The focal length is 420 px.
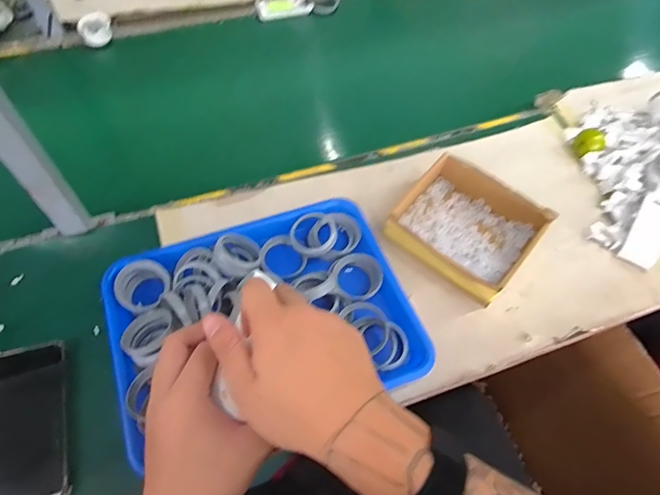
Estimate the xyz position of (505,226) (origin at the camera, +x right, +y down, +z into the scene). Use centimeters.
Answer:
(23.8, -2.9, 60.2)

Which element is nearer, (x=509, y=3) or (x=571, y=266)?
(x=571, y=266)

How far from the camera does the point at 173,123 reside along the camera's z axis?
0.927 m

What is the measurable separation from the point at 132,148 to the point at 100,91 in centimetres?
13.4

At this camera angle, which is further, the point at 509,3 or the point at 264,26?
the point at 509,3

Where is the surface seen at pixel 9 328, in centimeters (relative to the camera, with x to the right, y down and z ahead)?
(-38.8, 9.8, 48.2)

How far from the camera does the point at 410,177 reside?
0.632 m

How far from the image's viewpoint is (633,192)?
25.21 inches

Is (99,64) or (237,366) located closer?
(237,366)

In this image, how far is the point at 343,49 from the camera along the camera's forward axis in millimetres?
1643

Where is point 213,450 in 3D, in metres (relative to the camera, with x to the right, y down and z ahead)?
(-0.084, 0.146, 0.298)

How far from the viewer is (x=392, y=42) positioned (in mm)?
1610

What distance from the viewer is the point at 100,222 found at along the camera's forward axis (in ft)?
1.827

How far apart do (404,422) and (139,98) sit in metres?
0.858

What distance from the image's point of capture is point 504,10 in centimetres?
149.6

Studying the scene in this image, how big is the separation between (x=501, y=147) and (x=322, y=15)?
1.516ft

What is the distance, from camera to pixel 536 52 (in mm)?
1526

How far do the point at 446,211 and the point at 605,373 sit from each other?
21.38 inches

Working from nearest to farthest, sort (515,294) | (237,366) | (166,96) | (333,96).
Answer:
(237,366), (515,294), (166,96), (333,96)

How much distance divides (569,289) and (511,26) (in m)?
1.284

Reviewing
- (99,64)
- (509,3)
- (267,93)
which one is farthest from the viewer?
(509,3)

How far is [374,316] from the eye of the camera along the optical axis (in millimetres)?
492

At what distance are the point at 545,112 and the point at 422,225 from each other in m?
0.339
